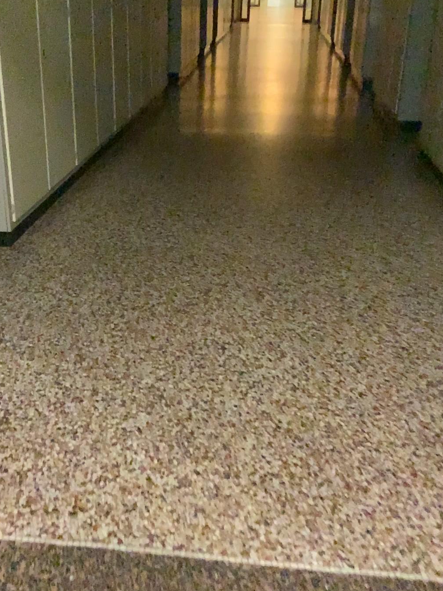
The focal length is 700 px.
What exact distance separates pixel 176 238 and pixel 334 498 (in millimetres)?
2221

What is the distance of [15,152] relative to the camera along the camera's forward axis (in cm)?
371

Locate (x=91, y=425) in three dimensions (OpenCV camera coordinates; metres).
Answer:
(-0.43, 0.43, 2.32)

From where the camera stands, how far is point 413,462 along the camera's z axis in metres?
2.21

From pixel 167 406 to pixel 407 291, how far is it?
4.88 ft

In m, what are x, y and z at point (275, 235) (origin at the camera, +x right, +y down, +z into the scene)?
(0.32, -0.35, 4.08)

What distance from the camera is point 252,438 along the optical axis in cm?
230

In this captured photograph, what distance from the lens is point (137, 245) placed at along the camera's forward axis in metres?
3.88

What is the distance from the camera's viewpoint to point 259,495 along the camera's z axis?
2.05 metres

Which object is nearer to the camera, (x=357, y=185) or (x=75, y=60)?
(x=75, y=60)

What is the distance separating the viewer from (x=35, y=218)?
4.21 metres

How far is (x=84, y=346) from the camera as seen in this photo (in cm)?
280

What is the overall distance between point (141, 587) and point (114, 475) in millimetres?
436

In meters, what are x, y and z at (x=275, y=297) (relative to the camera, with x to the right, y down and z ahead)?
(0.25, 0.01, 3.29)

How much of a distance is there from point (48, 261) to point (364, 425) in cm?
195

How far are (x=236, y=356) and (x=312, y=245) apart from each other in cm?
136

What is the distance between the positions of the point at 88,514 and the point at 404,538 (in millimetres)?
858

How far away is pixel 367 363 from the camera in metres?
2.76

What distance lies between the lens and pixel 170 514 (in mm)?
1960
